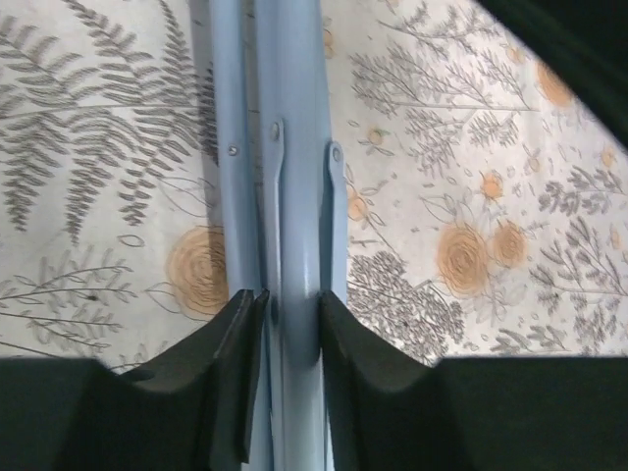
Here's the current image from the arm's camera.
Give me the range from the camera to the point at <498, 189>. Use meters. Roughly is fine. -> About 0.27m
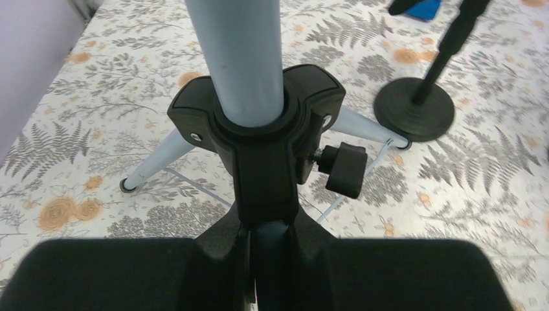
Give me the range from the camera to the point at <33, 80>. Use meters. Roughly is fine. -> About 0.50m
